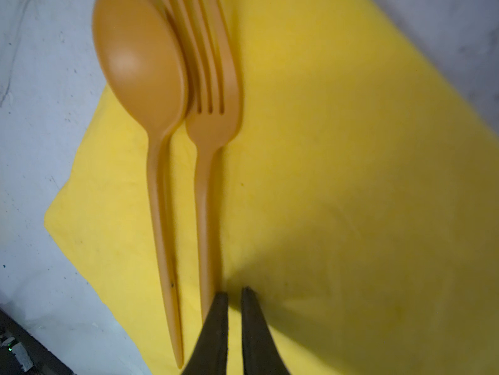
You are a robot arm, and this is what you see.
From this vantage point, how far off is the fork at pixel x=214, y=115, in centimetres? Just the number.
Answer:
7.5
how far do the fingers have to go forward to get to the spoon at pixel x=139, y=52
In centimetres, please. Just the number.
Answer:
1.8
Could you tell me the side and height adjustment to line the gripper up with the spoon at pixel x=139, y=52, in centimetres? Just the number. Positive means right and down.
Answer:
[-2.9, -9.2]
